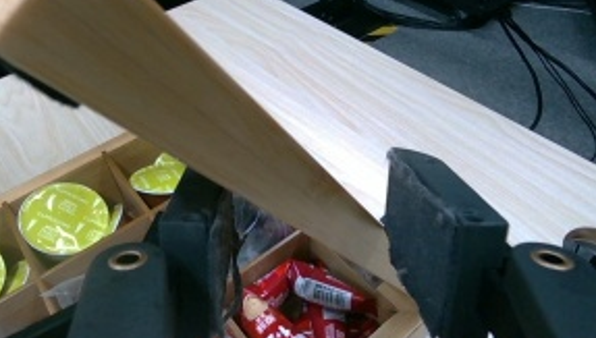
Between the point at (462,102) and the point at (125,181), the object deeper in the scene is the point at (462,102).
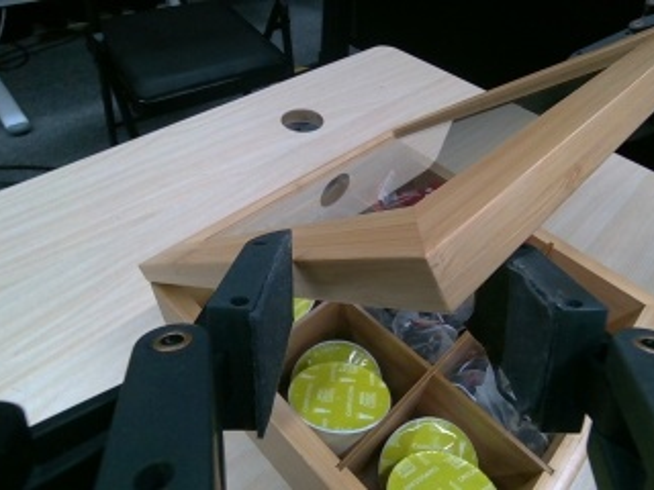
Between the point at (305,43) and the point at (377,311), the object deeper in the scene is the point at (305,43).
